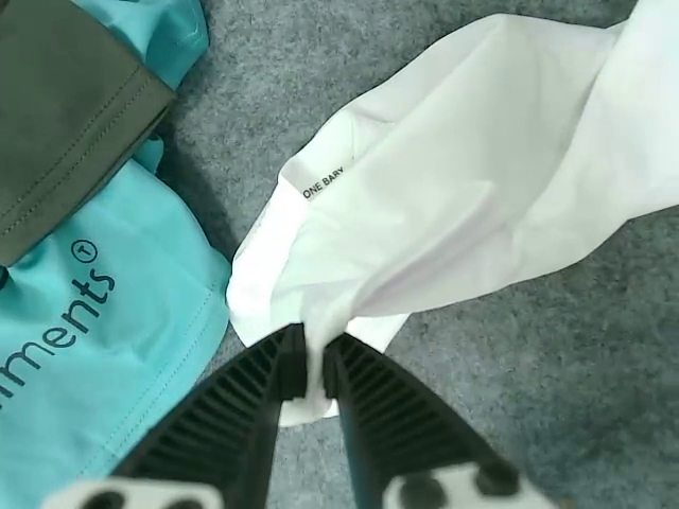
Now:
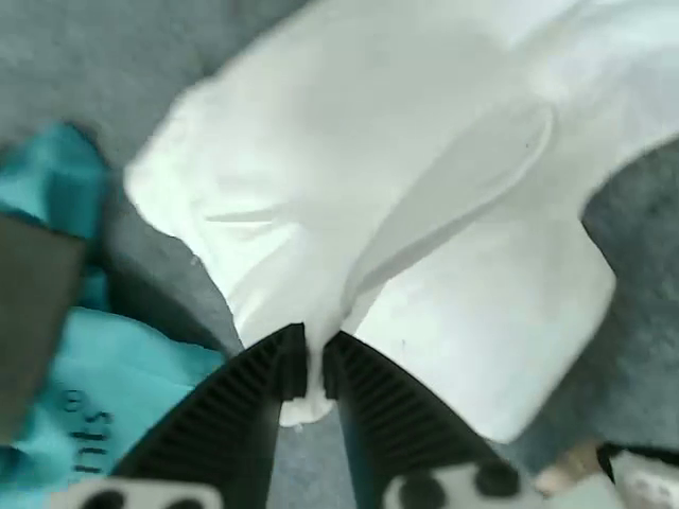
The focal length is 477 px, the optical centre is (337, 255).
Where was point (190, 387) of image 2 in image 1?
[208, 286]
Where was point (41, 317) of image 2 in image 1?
[96, 151]
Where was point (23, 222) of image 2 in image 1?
[120, 49]
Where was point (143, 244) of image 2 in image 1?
[213, 132]
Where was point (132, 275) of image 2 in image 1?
[188, 157]
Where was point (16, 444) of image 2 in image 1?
[10, 269]
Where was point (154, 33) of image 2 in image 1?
out of view
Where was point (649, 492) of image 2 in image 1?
out of view
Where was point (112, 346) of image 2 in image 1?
[149, 213]
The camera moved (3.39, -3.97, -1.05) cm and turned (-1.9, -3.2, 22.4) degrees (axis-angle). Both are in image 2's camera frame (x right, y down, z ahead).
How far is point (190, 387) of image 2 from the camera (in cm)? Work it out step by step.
Same point in image 1: (208, 286)
Lens distortion: small
Without the rotation = (208, 286) rotated by (1.9, 3.2, -22.4) degrees = (254, 311)
Disparity in y = 311 - 387 = -76 px
Pixels from centre = 311 - 255 = 56 px
Depth = (focal length · move down - pixels from centre · move ahead) / disparity = (477 · (-3.97) - 56 · (-1.05)) / (-76) = (-1893.69 - (-58.8)) / (-76) = -1834.89 / (-76) = 24.1 cm
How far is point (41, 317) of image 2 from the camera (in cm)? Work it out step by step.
Same point in image 1: (96, 151)
Lens distortion: small
Without the rotation = (96, 151) rotated by (1.9, 3.2, -22.4) degrees = (103, 230)
Disparity in y = 230 - 317 = -87 px
Pixels from centre = 230 - 255 = -25 px
Depth = (focal length · move down - pixels from centre · move ahead) / disparity = (477 · (-3.97) - (-25) · (-1.05)) / (-87) = (-1893.69 - 26.25) / (-87) = -1919.94 / (-87) = 22.1 cm
